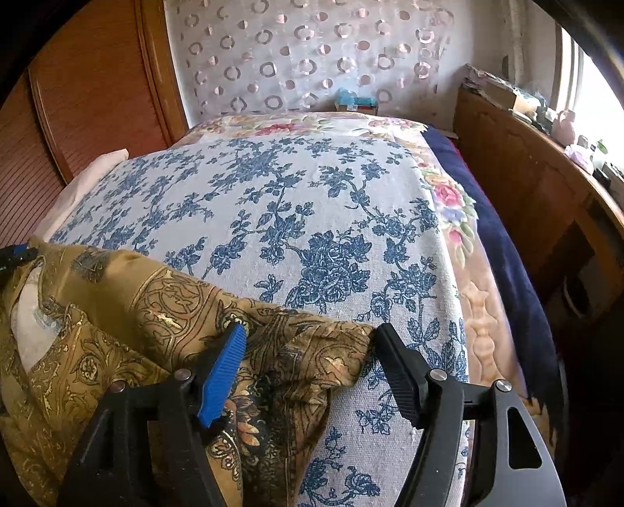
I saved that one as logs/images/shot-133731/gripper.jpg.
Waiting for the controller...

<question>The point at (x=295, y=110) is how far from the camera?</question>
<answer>67.6 inches</answer>
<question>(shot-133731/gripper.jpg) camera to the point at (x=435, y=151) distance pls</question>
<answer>32.9 inches</answer>
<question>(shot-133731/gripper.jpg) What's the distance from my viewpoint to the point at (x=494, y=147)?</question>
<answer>40.9 inches</answer>
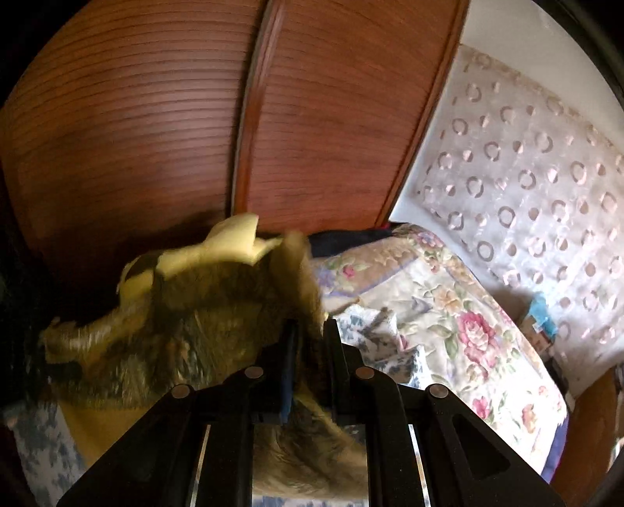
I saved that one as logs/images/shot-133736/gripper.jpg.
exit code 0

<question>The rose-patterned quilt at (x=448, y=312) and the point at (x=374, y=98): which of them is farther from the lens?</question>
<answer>the rose-patterned quilt at (x=448, y=312)</answer>
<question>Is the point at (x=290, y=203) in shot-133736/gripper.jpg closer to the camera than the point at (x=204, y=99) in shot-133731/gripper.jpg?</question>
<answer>yes</answer>
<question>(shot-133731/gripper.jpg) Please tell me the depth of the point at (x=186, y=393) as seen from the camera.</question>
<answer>2.5 inches</answer>
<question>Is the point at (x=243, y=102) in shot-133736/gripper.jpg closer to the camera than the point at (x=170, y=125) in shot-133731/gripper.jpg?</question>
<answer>yes</answer>
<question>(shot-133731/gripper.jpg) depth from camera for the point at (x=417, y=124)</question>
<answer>42.0 inches</answer>
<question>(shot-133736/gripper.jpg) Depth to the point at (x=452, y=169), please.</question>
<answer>57.8 inches</answer>
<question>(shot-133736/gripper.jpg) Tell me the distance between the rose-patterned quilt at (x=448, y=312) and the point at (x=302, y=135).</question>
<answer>31.3 inches</answer>
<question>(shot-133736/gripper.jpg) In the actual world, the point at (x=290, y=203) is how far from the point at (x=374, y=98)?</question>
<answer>17.4 inches</answer>
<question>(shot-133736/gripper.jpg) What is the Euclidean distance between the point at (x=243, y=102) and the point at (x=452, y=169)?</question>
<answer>63.1 inches</answer>
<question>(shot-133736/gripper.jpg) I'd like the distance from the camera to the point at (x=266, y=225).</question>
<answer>29.9 inches</answer>
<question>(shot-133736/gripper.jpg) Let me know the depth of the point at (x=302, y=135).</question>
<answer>23.5 inches</answer>
